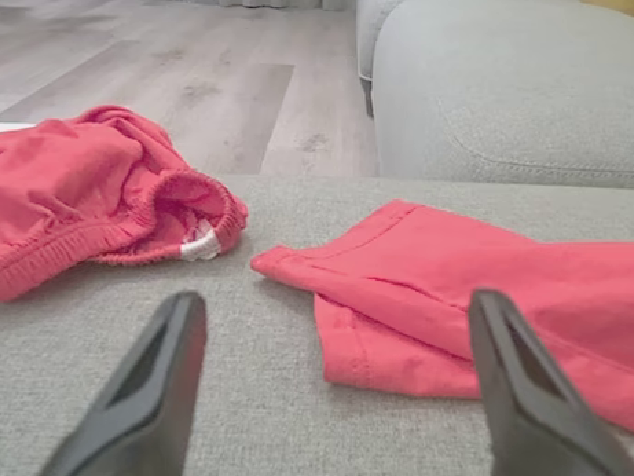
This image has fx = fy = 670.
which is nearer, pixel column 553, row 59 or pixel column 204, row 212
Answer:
Pixel column 204, row 212
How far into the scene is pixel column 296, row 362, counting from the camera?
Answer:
Approximately 27 cm
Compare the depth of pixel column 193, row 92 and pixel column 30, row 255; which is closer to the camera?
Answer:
Pixel column 30, row 255
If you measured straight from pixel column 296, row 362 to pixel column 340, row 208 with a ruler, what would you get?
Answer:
Approximately 16 cm
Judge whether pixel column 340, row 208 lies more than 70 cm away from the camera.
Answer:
No
